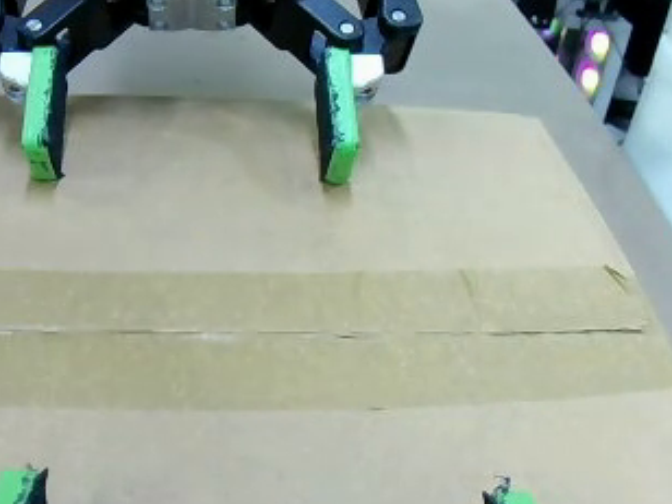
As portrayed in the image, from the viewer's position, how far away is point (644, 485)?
0.558 feet

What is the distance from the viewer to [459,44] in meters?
0.623

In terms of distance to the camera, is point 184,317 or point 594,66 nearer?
point 184,317

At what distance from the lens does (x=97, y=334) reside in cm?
18.6

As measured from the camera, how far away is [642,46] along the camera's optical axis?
2193mm

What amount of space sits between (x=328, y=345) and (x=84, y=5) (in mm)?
142

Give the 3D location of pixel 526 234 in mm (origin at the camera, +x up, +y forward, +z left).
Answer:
(6, 240, -59)

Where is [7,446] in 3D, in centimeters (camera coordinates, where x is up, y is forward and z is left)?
(-4.1, 15.2, 6.8)

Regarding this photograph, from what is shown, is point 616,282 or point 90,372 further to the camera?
point 616,282

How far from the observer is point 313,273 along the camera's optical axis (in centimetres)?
21.1

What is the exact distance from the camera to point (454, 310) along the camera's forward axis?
0.693 feet

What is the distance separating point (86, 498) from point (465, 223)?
0.464 ft

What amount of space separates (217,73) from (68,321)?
1.179 ft

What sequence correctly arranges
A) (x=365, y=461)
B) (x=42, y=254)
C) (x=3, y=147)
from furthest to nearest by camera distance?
(x=3, y=147) → (x=42, y=254) → (x=365, y=461)

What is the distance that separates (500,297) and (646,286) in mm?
231

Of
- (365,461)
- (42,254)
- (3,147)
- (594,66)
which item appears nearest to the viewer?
(365,461)

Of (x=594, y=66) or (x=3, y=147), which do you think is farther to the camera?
(x=594, y=66)

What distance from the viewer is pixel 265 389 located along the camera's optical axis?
17.7 centimetres

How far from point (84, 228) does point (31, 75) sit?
2.26 inches

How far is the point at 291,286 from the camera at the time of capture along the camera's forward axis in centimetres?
20.6

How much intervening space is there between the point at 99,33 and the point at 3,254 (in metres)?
0.097

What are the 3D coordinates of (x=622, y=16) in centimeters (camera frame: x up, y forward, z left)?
(68.2, 213.9, -84.7)

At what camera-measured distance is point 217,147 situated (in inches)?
10.35
